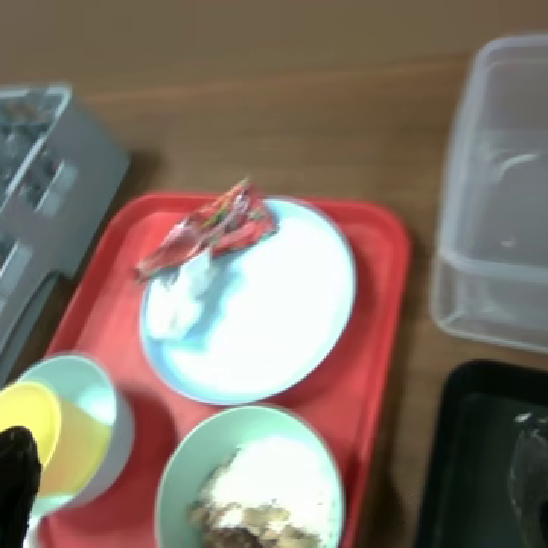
**Question:** The yellow cup or the red foil wrapper: which one is nearer the fingertips?
A. the yellow cup
B. the red foil wrapper
**Answer:** A

**Question:** Which way is the white plate at [267, 332] from the fingertips, left or right, and how far? Use centimetres.
**Answer:** 0.7 cm left

**Question:** Relative to my fingertips, how far to the side is the green bowl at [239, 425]?
A. 2.4 cm left
B. 2.4 cm right
**Answer:** A

**Question:** What forward advance puts the fingertips level with the white plate at [267, 332]?
A. 15.6 cm
B. 26.9 cm
C. 79.3 cm
D. 46.2 cm
**Answer:** B

**Question:** By how much should the gripper move forward to bring its tips level with the green bowl?
A. 19.0 cm
B. 52.9 cm
C. 11.4 cm
D. 31.7 cm
**Answer:** A

